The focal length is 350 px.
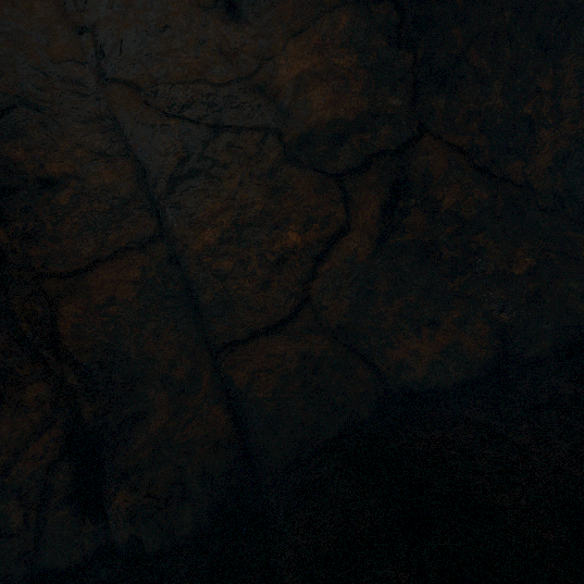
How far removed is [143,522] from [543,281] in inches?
163

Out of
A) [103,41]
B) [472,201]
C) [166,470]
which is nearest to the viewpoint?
[166,470]

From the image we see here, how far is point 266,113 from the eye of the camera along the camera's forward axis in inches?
136

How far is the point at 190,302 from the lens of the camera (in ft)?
11.6

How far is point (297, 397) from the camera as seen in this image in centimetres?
307

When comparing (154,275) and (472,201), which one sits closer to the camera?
(154,275)

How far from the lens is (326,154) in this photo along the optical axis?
371 cm

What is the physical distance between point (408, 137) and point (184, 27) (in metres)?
2.44

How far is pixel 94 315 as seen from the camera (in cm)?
323

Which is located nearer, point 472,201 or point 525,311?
point 525,311

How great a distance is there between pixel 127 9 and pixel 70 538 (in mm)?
4561

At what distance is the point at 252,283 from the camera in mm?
3443

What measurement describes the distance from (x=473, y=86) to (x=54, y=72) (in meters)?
4.28

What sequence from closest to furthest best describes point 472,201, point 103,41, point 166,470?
point 166,470, point 103,41, point 472,201

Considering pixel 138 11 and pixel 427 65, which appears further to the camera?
pixel 427 65

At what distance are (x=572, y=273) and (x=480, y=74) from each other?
2442 mm

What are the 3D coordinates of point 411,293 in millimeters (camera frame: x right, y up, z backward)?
(1280, -13, -3733)

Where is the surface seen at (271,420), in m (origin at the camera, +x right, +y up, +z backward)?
(-0.18, -1.11, -3.02)

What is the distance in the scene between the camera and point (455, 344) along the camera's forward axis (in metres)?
3.55

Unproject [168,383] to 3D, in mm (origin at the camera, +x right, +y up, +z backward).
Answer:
(-1156, -852, -3238)

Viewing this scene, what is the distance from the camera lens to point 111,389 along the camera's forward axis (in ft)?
10.9

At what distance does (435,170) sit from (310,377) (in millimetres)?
2590

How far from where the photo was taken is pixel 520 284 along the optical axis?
3.48m
